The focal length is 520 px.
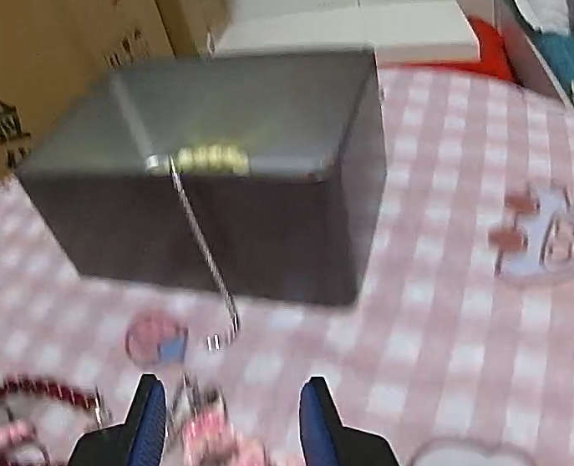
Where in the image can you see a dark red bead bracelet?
(14,429)

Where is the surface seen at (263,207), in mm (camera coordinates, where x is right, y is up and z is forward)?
(-8, 8, 171)

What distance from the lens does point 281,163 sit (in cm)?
16.3

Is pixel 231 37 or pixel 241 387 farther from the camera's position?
pixel 231 37

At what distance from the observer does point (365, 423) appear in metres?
0.16

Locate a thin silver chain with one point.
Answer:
(207, 253)

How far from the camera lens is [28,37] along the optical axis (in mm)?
695

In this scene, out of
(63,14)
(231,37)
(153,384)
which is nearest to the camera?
(153,384)

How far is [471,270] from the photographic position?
202mm

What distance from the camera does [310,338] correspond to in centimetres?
19.4

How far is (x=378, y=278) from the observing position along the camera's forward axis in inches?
8.22

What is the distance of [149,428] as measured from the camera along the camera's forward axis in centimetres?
10.0

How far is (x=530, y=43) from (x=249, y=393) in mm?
1073

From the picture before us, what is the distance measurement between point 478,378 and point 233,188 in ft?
0.35

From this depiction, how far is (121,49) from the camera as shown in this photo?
83.5 centimetres

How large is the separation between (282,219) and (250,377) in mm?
60

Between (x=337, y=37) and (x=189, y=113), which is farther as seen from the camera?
(x=337, y=37)

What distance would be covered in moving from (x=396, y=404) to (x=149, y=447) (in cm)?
9.7

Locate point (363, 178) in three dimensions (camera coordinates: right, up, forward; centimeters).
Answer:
(2.9, 2.1, 19.6)

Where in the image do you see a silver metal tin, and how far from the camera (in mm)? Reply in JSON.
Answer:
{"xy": [231, 212], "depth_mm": 177}
